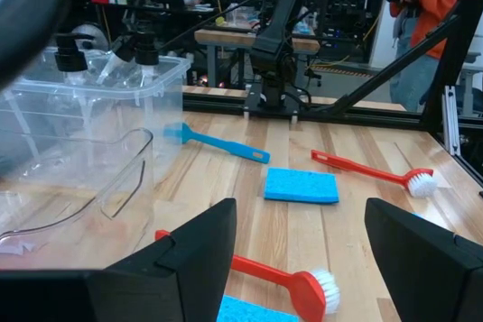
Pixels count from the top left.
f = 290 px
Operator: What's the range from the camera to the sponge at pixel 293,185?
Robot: Approximately 16.1in.
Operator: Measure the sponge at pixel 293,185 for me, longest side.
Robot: Approximately 3.9in.
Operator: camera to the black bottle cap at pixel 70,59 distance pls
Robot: Approximately 12.0in.
